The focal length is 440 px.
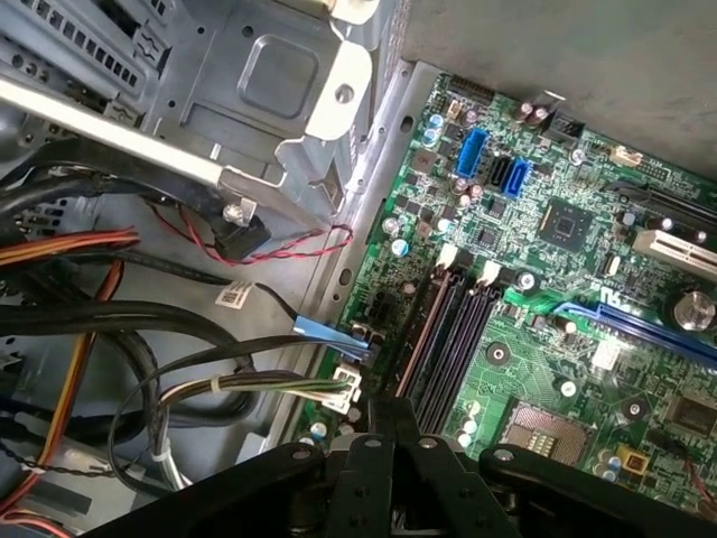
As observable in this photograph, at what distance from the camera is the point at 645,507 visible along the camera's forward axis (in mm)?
82

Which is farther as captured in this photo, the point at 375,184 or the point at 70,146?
the point at 375,184

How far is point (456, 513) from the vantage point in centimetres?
7.9

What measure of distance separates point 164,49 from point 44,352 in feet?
0.556

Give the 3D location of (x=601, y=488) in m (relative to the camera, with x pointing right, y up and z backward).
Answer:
(0.050, -0.044, -0.090)

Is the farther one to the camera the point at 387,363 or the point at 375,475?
the point at 387,363

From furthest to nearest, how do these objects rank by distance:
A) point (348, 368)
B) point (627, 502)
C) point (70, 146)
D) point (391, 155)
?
point (391, 155) > point (348, 368) > point (70, 146) > point (627, 502)

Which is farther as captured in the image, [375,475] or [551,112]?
[551,112]

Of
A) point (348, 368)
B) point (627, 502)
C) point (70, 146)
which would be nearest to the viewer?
point (627, 502)

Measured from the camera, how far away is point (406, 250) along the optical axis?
21.2 cm

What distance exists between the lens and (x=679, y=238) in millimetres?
211

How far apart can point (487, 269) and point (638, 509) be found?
12.7 centimetres

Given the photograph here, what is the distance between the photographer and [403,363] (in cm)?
21.1

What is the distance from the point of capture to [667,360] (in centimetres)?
22.2

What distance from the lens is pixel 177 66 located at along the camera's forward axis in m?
0.227

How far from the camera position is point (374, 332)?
8.38 inches

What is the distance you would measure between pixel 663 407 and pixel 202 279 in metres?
0.245

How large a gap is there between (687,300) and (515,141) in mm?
115

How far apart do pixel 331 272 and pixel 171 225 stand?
0.081 m

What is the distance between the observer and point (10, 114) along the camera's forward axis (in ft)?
0.541

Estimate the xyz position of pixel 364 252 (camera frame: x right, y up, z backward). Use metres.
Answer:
(0.003, 0.011, -0.227)

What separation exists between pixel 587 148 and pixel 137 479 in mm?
247

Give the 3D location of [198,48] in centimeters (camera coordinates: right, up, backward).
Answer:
(-8.3, 11.7, -22.8)
